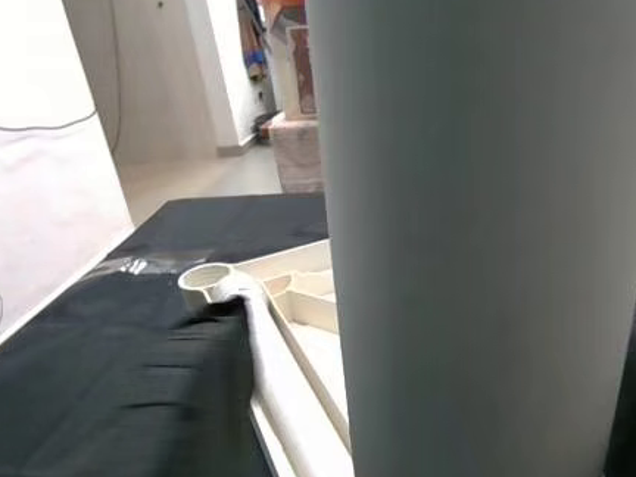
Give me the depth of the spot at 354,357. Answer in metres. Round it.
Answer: Roughly 0.07 metres from the viewpoint.
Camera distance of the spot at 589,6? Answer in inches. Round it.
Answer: About 2 inches.
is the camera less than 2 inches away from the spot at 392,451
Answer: No.
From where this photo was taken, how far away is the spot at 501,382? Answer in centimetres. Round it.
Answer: 6 centimetres from the camera.
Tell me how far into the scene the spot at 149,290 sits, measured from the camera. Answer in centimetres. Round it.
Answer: Somewhere near 65 centimetres.
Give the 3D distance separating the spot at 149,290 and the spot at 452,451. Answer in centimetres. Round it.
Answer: approx 62 centimetres
